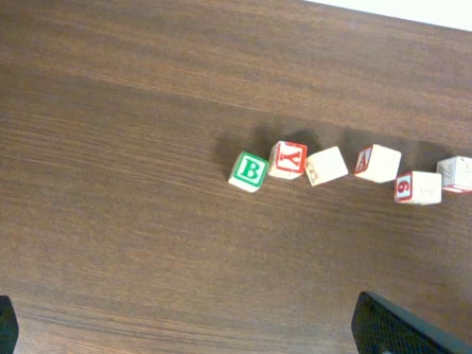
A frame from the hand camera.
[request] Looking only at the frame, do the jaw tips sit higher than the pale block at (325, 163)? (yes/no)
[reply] no
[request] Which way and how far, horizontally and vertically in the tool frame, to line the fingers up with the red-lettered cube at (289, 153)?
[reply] right: 104 mm / down: 47 mm
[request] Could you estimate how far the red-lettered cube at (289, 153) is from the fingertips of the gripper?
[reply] around 287 mm
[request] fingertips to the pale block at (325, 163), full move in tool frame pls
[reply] right: 141 mm / down: 57 mm / forward: 259 mm
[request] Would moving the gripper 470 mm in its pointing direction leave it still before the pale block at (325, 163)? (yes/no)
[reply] no
